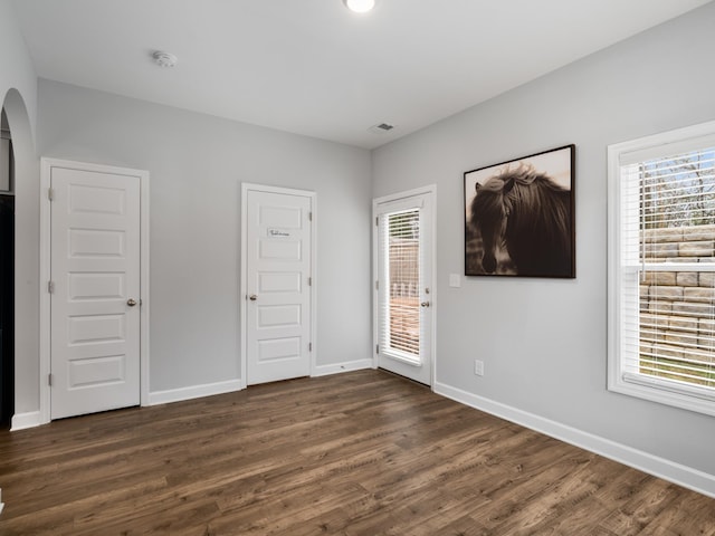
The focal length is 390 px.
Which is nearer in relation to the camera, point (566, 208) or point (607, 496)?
point (607, 496)

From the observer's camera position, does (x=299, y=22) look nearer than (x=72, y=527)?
No

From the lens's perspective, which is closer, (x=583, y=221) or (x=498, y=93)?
(x=583, y=221)

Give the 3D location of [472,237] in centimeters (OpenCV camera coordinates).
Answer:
(108, -29, 364)

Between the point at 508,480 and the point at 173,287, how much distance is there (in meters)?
3.22

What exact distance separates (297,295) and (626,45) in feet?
11.9

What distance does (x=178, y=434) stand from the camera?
299 cm

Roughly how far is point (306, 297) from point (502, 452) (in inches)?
103

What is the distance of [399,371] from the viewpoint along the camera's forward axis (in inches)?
181

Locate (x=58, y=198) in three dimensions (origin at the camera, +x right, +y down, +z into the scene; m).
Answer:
(-2.52, -0.59, 3.24)

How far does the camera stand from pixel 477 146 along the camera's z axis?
11.9 feet

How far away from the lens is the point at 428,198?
13.6 ft

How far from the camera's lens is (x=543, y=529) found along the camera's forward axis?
192cm

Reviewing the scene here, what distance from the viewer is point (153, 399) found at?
362 cm

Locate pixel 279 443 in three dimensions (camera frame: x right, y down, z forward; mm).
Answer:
(-572, 1297, 2838)

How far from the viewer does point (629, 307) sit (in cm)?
258

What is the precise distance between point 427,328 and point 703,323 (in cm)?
232

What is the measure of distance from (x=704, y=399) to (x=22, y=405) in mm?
4803

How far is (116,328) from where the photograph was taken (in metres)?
3.49

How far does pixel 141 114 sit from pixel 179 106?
0.35 meters

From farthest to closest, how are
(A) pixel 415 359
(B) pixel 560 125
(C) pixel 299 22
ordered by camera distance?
(A) pixel 415 359, (B) pixel 560 125, (C) pixel 299 22

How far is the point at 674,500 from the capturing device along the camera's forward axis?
7.07ft

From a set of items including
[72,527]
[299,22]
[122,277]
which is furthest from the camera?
[122,277]
